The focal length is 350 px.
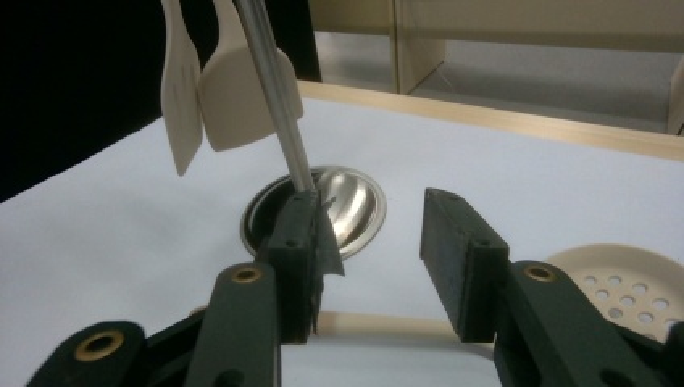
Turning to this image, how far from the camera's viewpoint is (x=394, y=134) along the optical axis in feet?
1.48

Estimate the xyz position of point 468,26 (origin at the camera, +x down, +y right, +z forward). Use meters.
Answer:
(-0.689, 0.523, 1.422)

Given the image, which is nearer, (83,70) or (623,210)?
(623,210)

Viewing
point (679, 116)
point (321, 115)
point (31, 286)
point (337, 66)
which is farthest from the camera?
point (337, 66)

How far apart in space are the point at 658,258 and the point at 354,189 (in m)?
0.25

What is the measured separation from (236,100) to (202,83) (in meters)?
0.03

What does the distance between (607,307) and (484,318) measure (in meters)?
0.19

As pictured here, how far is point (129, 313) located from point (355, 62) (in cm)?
204.9

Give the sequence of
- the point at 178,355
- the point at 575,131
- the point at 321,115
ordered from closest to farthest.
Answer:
the point at 178,355 → the point at 575,131 → the point at 321,115

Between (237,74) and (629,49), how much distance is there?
1.44m

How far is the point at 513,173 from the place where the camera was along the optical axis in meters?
0.36

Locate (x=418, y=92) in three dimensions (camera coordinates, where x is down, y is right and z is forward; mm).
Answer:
(-528, 402, 1801)

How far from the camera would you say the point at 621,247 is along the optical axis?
0.717ft

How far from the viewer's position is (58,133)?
29.39 inches

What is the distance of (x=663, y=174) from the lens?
0.32m

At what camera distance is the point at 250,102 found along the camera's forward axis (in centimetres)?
32.0

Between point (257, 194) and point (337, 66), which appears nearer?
point (257, 194)

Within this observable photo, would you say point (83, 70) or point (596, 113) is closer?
point (83, 70)

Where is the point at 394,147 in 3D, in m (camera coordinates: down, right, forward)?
(-0.058, 0.066, 0.428)

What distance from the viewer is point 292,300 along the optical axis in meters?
0.08

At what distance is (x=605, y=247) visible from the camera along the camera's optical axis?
22.3 centimetres

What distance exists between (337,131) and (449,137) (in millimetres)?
145

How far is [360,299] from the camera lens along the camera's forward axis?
27.7cm
